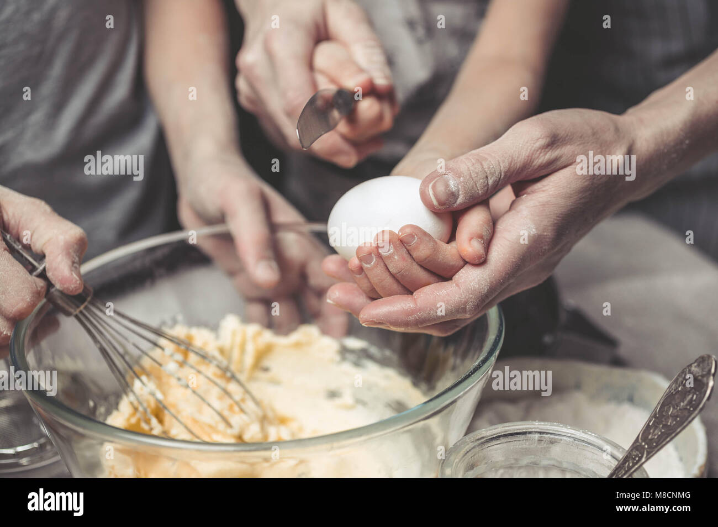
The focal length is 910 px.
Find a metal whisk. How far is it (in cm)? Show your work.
Location: (131, 348)
Edge pixels: (0, 232), (260, 417)
Apparent size = sqrt((260 - 0)**2 + (417 - 232)**2) = 319 px
Actual size ~ 16.0 cm
Depth = focal length * actual size / apparent size = 910 * 16.0 / 319 = 45.6 cm
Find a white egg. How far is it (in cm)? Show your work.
Location: (381, 213)
Edge pixels: (327, 222), (449, 213)
Apparent size = sqrt((449 - 327)**2 + (222 - 213)**2) = 122 px
Actual size ~ 5.6 cm
Depth = focal length * actual size / apparent size = 910 * 5.6 / 122 = 41.8 cm
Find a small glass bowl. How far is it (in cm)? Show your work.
Location: (532, 454)
Edge pixels: (447, 454), (643, 468)
Apparent size = sqrt((643 - 447)**2 + (468 - 454)**2) = 196 px
Actual size ~ 8.0 cm
Depth = focal length * actual size / apparent size = 910 * 8.0 / 196 = 37.1 cm
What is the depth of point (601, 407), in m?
0.487
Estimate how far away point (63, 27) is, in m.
0.538
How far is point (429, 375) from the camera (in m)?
0.481
